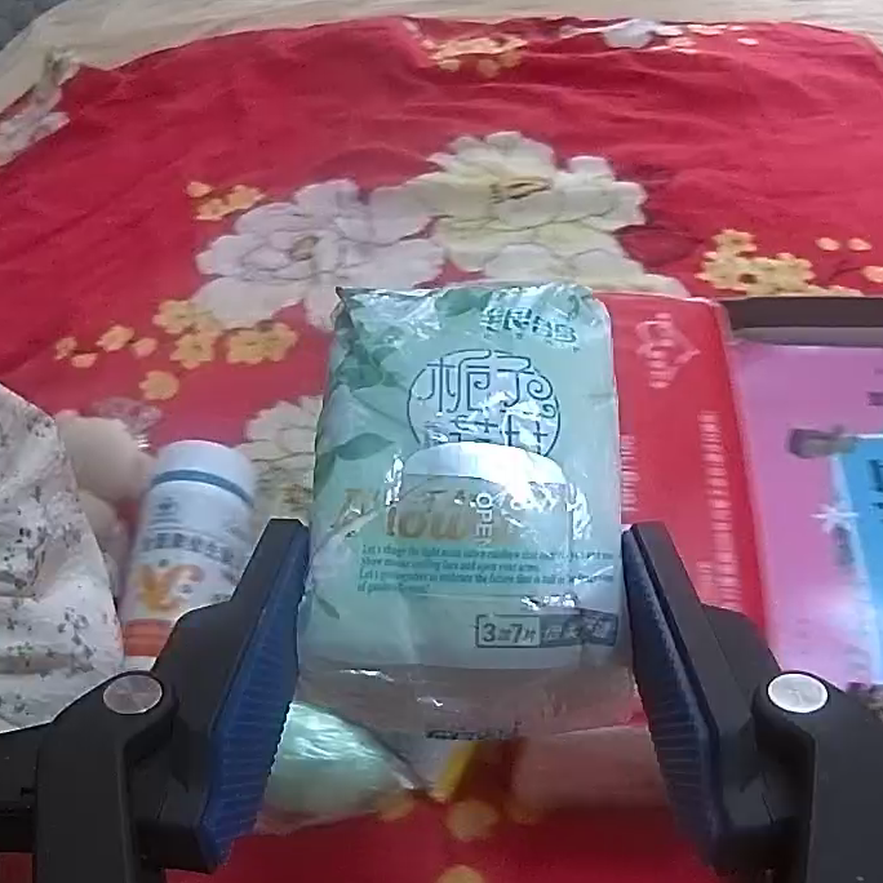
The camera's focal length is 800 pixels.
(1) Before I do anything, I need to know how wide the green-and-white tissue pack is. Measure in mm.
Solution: 46
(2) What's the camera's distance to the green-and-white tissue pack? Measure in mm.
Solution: 108
